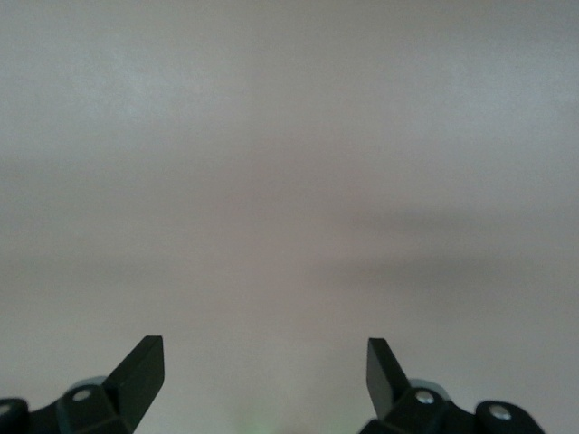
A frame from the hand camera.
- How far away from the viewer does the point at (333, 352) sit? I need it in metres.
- 0.606 metres
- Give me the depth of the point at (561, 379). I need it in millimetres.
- 622 millimetres
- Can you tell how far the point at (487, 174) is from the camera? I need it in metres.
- 0.540 metres
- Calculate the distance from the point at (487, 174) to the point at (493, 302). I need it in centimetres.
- 22.0 centimetres
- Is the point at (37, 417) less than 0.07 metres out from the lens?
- no
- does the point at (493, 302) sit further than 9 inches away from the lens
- yes
